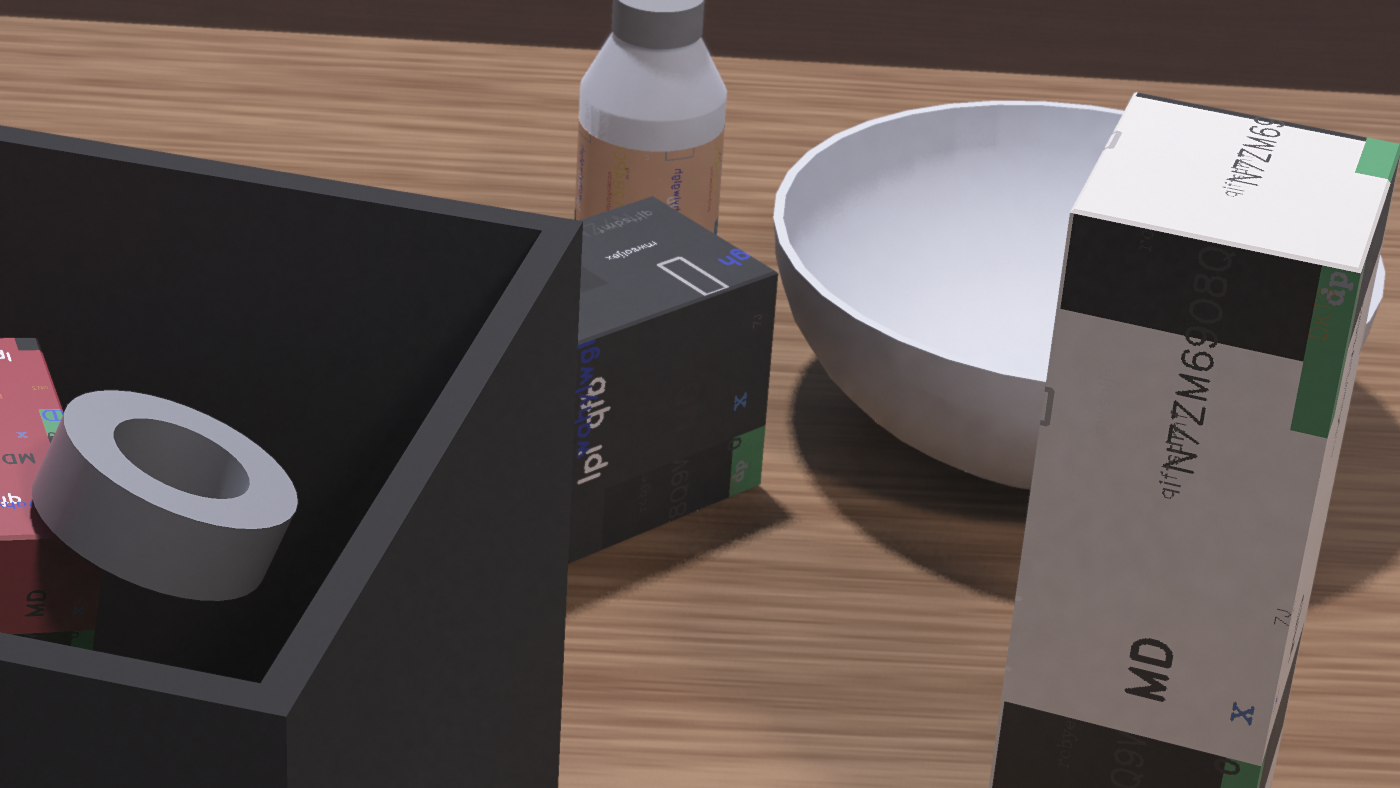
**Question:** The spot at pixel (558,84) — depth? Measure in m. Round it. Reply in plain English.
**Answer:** Looks like 1.14 metres.

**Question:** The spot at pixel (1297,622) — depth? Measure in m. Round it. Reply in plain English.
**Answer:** Looks like 0.71 metres.

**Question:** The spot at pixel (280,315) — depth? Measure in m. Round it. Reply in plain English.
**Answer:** Looks like 0.71 metres.

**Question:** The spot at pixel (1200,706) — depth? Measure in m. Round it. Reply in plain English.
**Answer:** Looks like 0.69 metres.

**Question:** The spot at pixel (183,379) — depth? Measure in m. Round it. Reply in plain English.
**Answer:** Looks like 0.72 metres.

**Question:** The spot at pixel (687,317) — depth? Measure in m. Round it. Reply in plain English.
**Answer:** Looks like 0.85 metres.

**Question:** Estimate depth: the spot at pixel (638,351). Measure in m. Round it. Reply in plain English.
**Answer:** I'd say 0.84 metres.

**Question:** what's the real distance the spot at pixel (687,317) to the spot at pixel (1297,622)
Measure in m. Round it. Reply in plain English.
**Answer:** Close to 0.22 metres.

